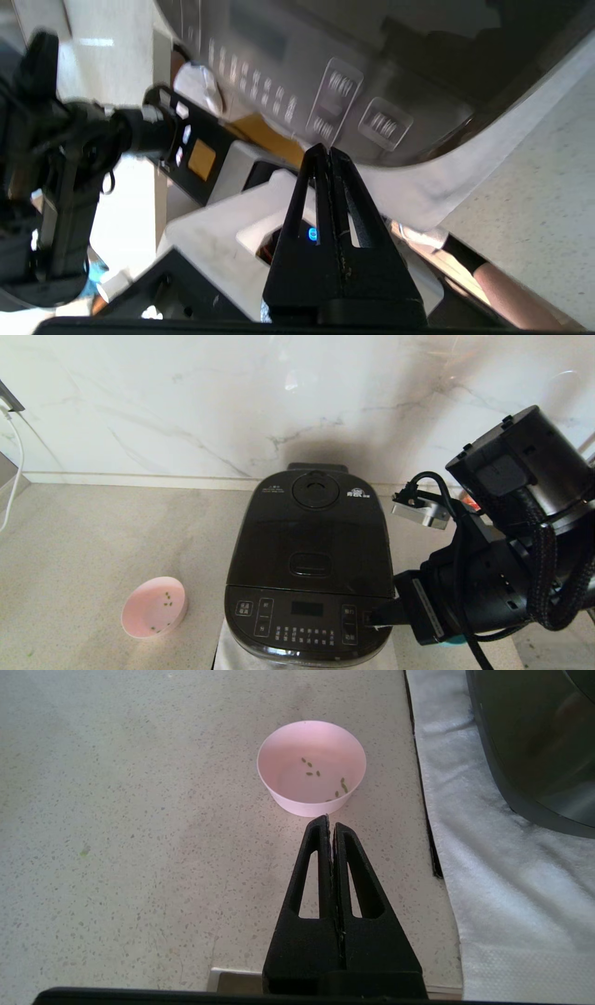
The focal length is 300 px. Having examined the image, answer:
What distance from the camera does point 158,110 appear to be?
55.4cm

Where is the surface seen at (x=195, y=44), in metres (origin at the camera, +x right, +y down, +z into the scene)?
(-0.069, -0.083, 0.201)

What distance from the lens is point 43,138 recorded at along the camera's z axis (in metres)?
0.382

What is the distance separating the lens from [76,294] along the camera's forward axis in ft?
1.877

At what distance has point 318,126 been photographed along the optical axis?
6.52 inches

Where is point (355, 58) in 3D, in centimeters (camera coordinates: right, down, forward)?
(2.6, -5.0, 13.7)

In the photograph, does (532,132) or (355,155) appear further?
(532,132)

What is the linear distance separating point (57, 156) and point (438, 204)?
515 mm

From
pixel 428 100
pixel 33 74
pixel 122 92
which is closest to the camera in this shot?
pixel 428 100

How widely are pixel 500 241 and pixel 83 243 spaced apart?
2.129 ft

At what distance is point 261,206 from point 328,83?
0.230 meters

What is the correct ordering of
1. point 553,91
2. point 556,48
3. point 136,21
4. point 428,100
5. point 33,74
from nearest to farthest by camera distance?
point 556,48 → point 428,100 → point 553,91 → point 33,74 → point 136,21

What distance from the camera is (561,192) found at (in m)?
0.289

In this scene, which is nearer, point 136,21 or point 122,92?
point 136,21

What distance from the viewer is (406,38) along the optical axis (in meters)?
0.121

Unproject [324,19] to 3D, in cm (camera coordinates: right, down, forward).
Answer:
(1.2, -6.8, 13.8)

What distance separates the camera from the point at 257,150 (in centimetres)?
49.6

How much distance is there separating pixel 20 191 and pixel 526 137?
0.616 m

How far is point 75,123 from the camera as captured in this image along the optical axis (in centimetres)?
39.8

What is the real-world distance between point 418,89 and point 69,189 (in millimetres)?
517

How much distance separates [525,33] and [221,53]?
6.12 inches

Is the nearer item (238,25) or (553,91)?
(238,25)

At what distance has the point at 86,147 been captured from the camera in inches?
17.05
